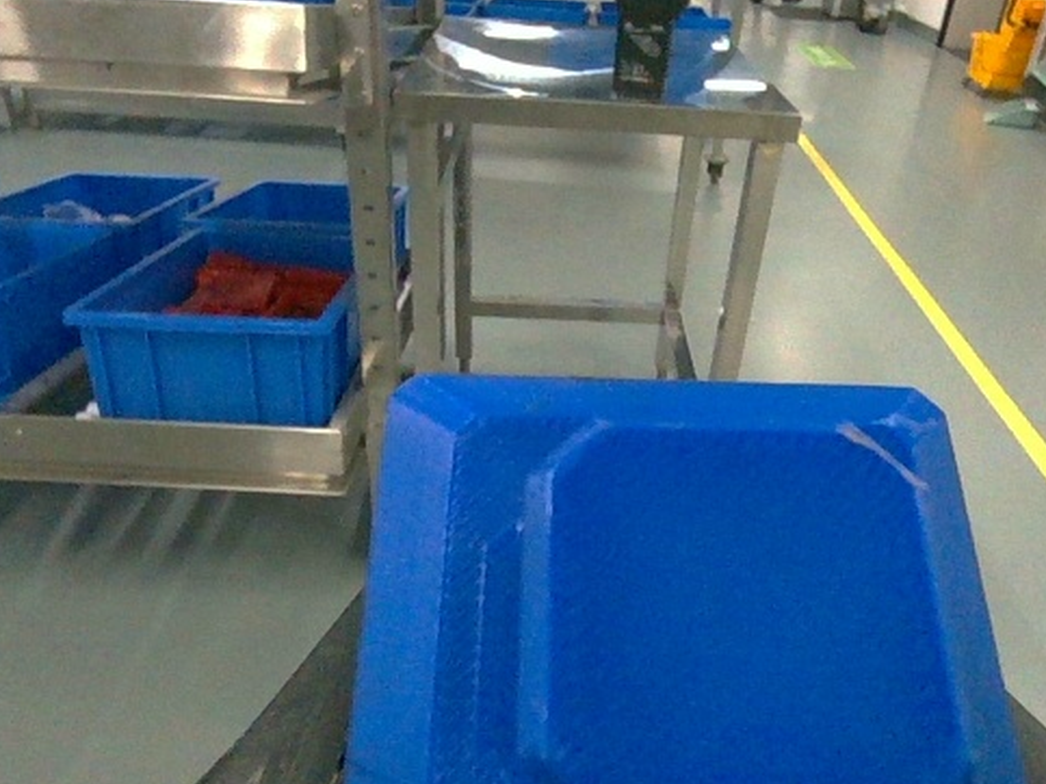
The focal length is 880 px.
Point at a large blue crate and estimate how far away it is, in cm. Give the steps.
Pixel: (161, 364)
Opposite edges: (67, 319), (357, 333)
Size in the image = sqrt((357 - 67)^2 + (333 - 319)^2) = 290 px
Physical size ≈ 38.4 cm
Depth = focal length * physical size / size in the image = 880 * 38.4 / 290 = 116.5 cm
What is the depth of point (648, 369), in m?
2.154
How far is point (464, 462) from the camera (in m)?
0.065
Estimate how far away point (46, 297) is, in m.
1.352
